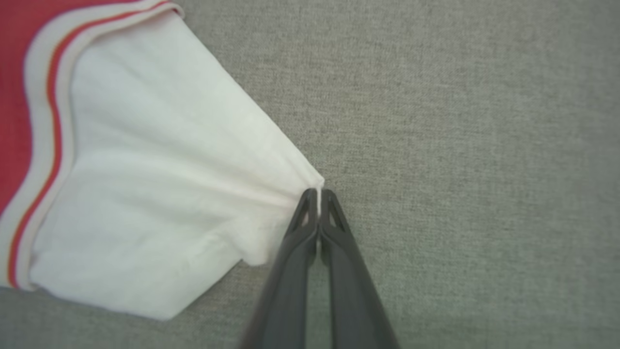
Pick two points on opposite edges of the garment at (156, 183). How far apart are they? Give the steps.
True span ≈ 12.8 cm
Edges: (127, 312), (191, 33)
Span in pixels = √((191 − 127)² + (312 − 33)²) = 286 px
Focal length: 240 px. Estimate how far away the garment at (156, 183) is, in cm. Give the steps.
Distance = focal length × true span ÷ span in pixels = 240 × 12.8 ÷ 286 = 10.7 cm
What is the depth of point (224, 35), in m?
0.11
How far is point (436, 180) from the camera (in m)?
0.10
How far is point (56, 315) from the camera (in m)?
0.10
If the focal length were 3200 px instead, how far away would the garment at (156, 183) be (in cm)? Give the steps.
Distance = focal length × true span ÷ span in pixels = 3200 × 12.8 ÷ 286 = 143.2 cm
